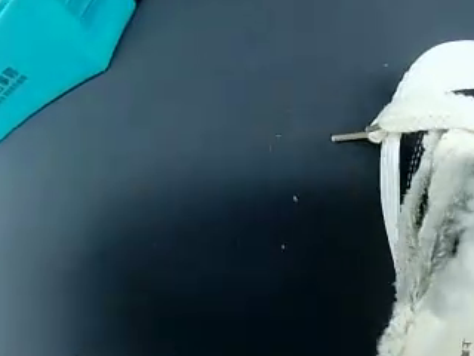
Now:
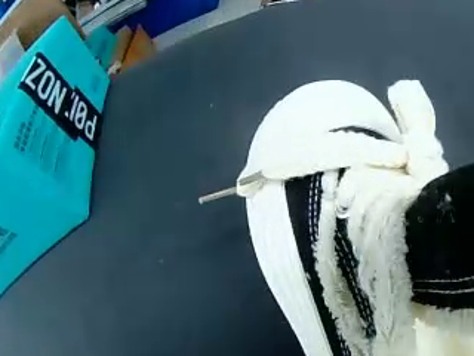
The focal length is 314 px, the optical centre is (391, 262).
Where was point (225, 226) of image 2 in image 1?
[255, 114]
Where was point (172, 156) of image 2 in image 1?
[221, 27]
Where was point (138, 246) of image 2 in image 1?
[153, 115]
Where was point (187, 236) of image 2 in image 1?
[208, 115]
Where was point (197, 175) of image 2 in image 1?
[245, 54]
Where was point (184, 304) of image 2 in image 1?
[181, 190]
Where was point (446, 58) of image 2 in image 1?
out of view
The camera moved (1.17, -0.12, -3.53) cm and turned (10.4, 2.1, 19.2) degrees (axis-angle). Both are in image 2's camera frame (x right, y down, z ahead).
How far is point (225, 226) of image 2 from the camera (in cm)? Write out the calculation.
In image 1: (255, 114)
Lens distortion: too large to triangulate
Depth by eye ≈ 21.1 cm
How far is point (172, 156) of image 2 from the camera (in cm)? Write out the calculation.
In image 1: (221, 27)
Lens distortion: too large to triangulate
Depth by eye ≈ 22.1 cm
